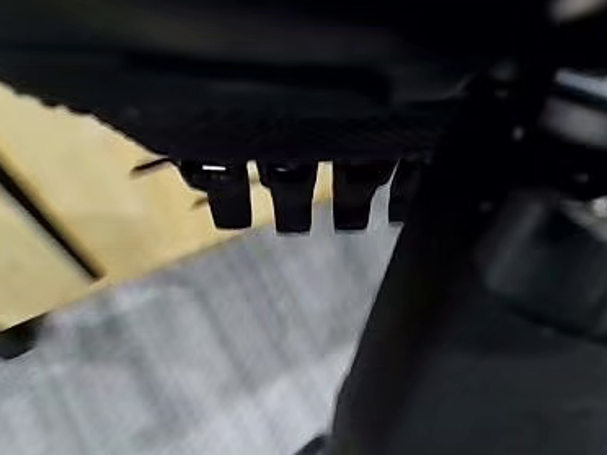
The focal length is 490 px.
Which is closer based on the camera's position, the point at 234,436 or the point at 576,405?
the point at 576,405

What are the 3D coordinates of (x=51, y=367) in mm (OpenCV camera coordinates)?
(-308, 174, 605)

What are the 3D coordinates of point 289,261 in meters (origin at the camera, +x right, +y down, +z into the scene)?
(-0.018, 0.052, 0.710)

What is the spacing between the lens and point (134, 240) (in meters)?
0.555

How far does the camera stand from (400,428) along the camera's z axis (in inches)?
2.40

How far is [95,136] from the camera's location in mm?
377

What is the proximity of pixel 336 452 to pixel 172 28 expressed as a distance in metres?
0.061

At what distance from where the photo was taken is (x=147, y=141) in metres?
0.081

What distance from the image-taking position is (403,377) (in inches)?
2.32

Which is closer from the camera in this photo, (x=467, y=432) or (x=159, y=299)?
(x=467, y=432)

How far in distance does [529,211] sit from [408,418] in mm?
30

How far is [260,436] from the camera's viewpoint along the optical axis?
1.972ft

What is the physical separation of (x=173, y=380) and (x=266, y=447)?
0.478ft

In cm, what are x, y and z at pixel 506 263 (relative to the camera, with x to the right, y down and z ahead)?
(2.1, 0.4, 4.9)

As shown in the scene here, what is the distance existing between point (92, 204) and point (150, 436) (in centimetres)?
30.4

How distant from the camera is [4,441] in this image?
562mm

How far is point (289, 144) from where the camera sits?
8.1 cm

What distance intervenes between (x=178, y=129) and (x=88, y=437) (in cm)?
61.4

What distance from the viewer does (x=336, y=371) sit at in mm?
650

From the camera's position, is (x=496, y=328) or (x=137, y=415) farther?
(x=137, y=415)

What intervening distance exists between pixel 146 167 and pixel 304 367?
34.4 cm
